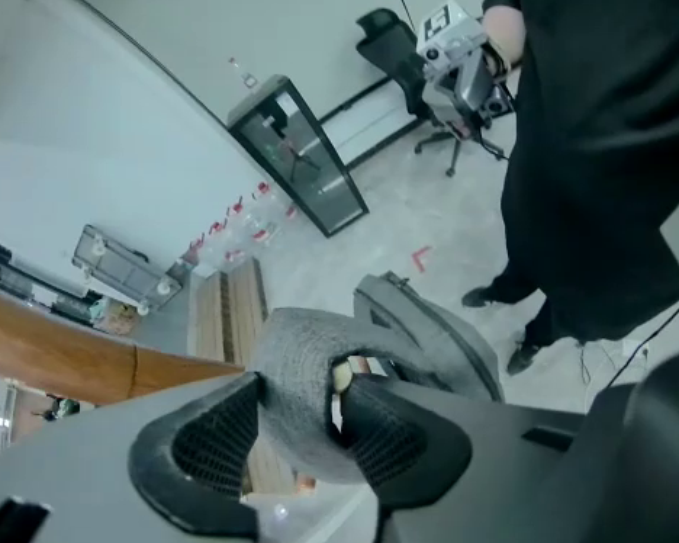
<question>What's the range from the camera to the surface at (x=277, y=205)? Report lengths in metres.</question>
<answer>1.68 meters.</answer>
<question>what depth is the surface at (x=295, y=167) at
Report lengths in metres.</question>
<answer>1.16 meters.</answer>
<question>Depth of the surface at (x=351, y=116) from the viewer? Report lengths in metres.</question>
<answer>1.66 meters.</answer>
